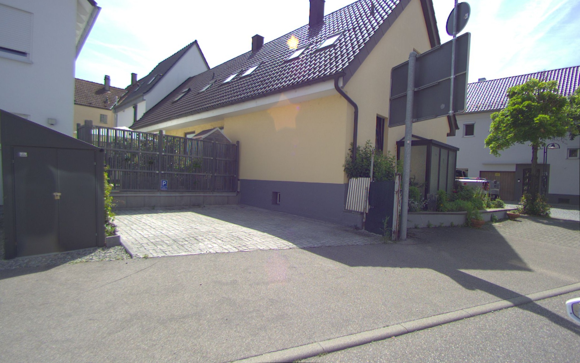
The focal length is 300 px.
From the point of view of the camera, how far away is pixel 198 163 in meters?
10.6

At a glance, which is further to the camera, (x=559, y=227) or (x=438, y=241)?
(x=559, y=227)

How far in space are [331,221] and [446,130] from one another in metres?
9.00

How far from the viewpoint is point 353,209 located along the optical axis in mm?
7816

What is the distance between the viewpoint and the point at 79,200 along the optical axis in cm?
487

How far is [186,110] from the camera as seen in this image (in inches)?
538

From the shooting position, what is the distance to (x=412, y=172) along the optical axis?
381 inches

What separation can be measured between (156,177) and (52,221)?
5123 mm

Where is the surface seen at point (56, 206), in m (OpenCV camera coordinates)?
(-3.70, 0.34, 4.66)

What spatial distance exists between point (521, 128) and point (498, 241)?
7.41 meters

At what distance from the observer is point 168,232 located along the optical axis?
6.02 m

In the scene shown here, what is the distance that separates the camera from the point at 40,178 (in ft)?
14.9

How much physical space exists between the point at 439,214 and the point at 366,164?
279cm

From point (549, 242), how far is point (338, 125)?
5.86m

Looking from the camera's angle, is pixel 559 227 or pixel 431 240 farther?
pixel 559 227

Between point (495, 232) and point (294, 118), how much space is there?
655cm

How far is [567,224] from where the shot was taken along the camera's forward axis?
394 inches

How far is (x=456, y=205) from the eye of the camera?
32.7 ft

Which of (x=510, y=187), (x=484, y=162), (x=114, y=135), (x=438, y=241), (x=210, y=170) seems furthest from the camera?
(x=484, y=162)

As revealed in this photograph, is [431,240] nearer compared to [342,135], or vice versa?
[431,240]

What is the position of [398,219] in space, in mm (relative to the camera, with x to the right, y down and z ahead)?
(2562, 825, 7195)

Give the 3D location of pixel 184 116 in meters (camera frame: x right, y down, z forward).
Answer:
(-5.06, -2.99, 13.90)

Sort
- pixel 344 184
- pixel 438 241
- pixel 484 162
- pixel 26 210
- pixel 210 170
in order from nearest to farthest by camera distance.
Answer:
1. pixel 26 210
2. pixel 438 241
3. pixel 344 184
4. pixel 210 170
5. pixel 484 162
